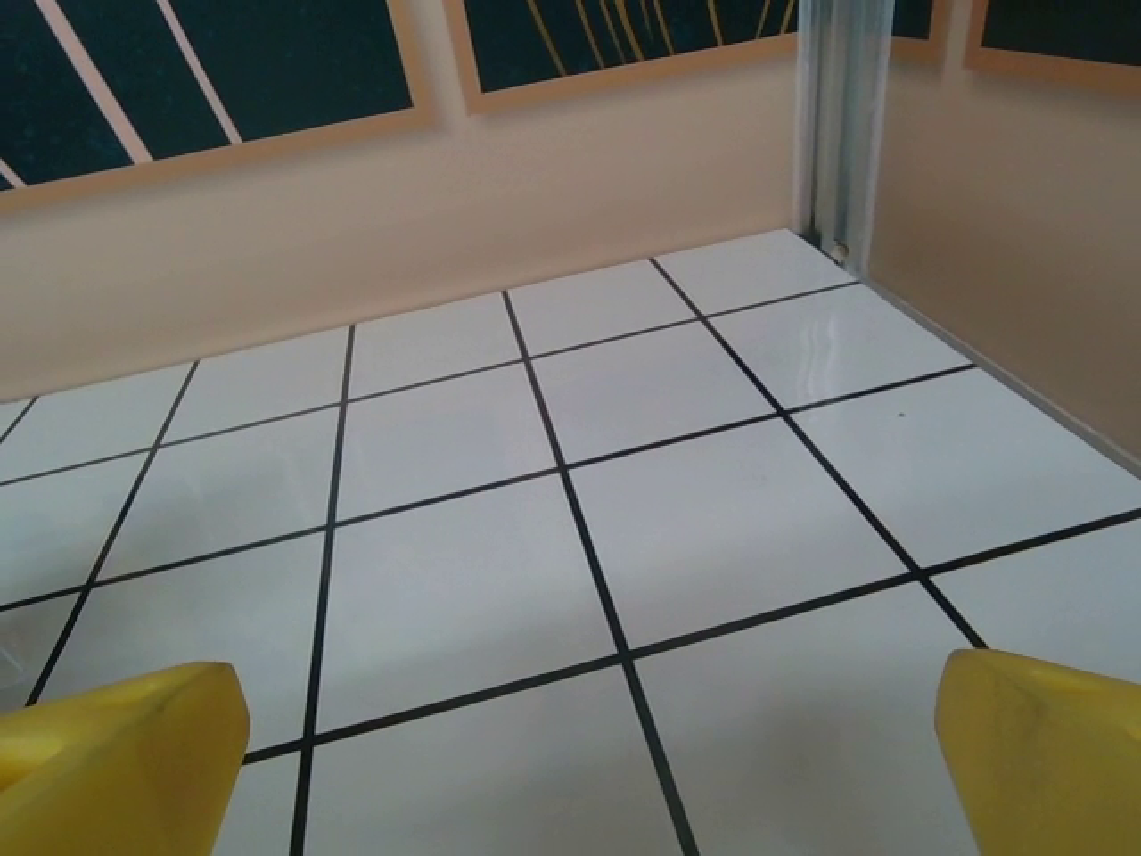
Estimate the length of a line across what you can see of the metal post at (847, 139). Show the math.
Physical span ≈ 5.5 cm
Edge pixels: (798, 138), (882, 140)
Span in pixels = sqrt((882 - 798)^2 + (140 - 138)^2) = 84 px
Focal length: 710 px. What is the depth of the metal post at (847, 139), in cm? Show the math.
Depth = focal length * physical span / span in pixels = 710 * 5.5 / 84 = 46.5 cm
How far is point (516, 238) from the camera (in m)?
0.483
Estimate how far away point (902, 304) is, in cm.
45.7
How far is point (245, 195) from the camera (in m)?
0.437
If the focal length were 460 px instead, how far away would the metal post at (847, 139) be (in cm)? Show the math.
Depth = focal length * physical span / span in pixels = 460 * 5.5 / 84 = 30.1 cm
